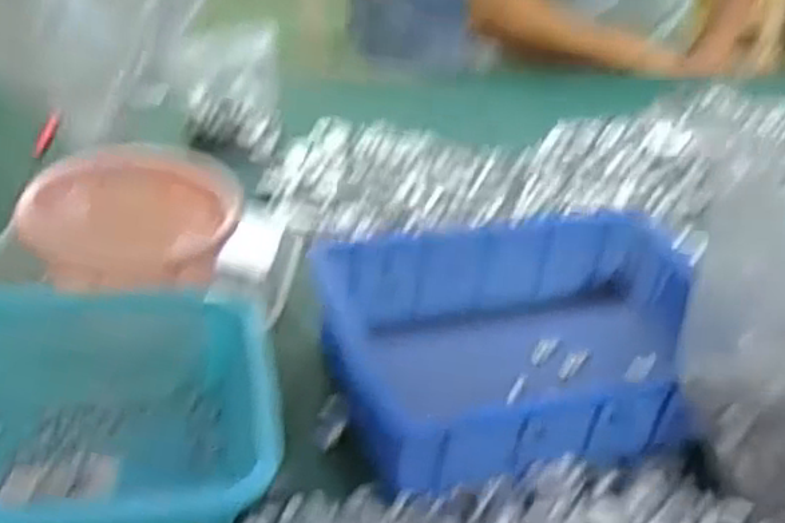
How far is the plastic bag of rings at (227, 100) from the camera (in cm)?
88.6
